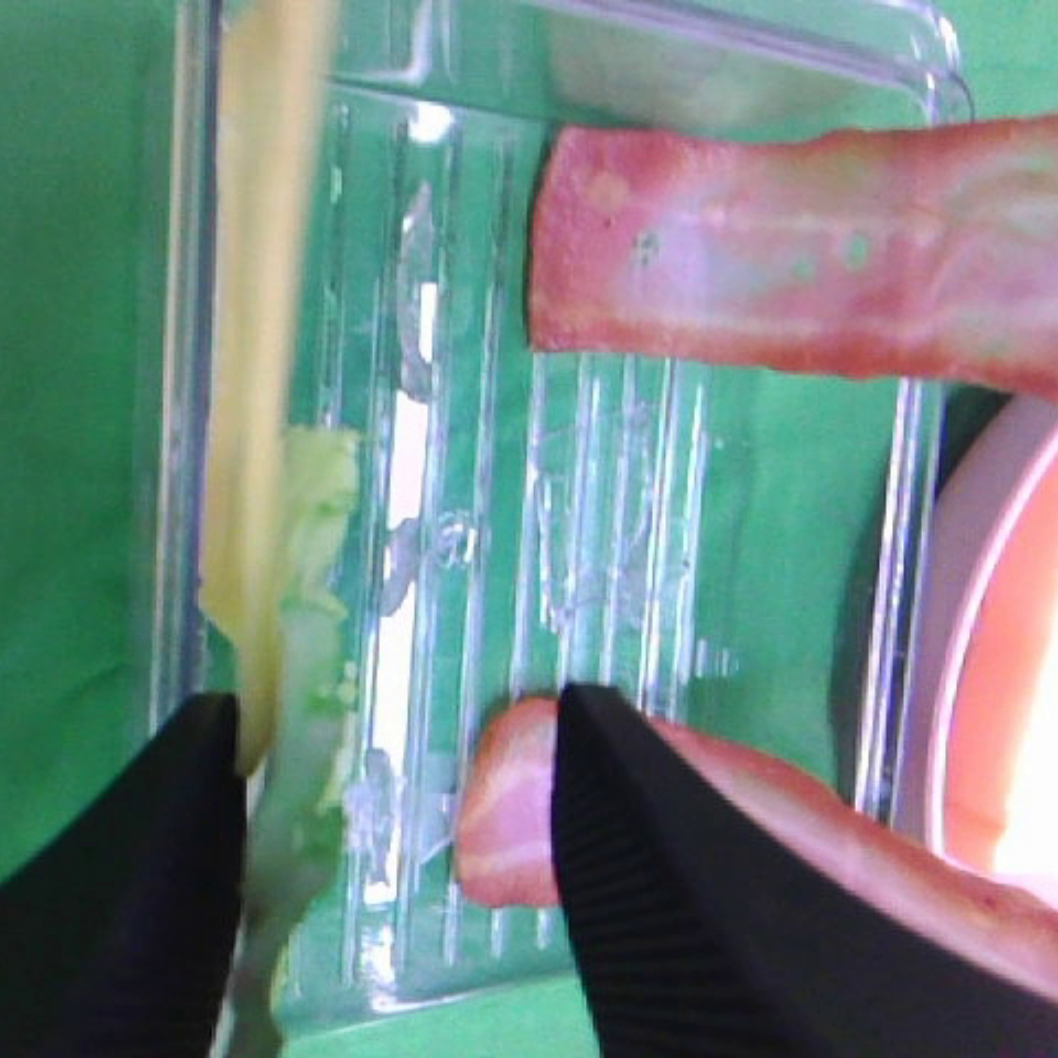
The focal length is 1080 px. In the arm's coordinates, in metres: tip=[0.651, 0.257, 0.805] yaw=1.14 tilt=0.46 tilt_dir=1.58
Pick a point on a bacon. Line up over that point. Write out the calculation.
Bacon: pixel (909, 252)
Spot straight below the gripper: (207, 594)
Offset right in the image ≈ 0.113 m
Offset up in the image ≈ 0.061 m
Image right, in the arm's axes = (cos(yaw), sin(yaw)) = (cos(1.14), sin(1.14)) = (0.418, 0.909)
Image up, in the arm's axes = (-sin(yaw), cos(yaw)) = (-0.909, 0.418)
Move = offset right × image right + offset up × image up = 0.113 × (0.418, 0.909) + 0.061 × (-0.909, 0.418) = (-0.008, 0.128) m
Goal = tip + move = (0.651, 0.257) + (-0.008, 0.128) = (0.643, 0.385) m
Distance to move = √((-0.008)² + 0.128²) = 0.128 m
Lined up already (within 0.02 m)? 0.128 ≥ 0.02, so no
